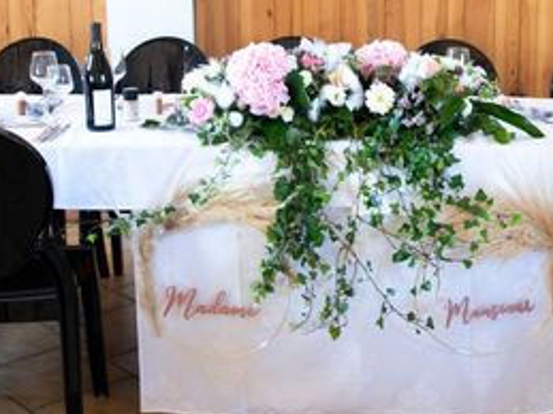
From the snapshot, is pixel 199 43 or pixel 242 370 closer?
pixel 242 370

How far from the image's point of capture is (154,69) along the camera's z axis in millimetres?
4521

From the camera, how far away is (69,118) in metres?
3.55

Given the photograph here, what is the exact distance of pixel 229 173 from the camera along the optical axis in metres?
3.02

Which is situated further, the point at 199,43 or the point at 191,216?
the point at 199,43

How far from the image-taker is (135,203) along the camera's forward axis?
3.14 metres

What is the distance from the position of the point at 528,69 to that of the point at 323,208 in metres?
2.59

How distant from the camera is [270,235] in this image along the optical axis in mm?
2967

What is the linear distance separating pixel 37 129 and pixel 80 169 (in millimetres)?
353

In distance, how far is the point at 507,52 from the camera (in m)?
5.22

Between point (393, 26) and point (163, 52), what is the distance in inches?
48.2

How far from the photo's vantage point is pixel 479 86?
304 centimetres

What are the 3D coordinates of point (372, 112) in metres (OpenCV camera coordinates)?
(0.25, -0.24, 2.88)

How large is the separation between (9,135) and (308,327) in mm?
981

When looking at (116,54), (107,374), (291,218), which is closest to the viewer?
(291,218)

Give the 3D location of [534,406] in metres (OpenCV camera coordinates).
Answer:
(0.73, 0.56, 3.23)

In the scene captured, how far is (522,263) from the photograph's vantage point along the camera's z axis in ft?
10.1

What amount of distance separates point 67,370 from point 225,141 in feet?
2.28

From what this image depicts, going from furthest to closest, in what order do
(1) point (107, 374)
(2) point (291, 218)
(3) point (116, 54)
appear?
1. (3) point (116, 54)
2. (1) point (107, 374)
3. (2) point (291, 218)

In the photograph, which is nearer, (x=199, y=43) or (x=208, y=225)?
(x=208, y=225)

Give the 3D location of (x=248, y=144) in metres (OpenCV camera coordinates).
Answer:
(-0.07, -0.16, 2.92)

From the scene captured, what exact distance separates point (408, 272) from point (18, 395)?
1.27 metres

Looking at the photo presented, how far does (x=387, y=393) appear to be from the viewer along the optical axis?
323 cm
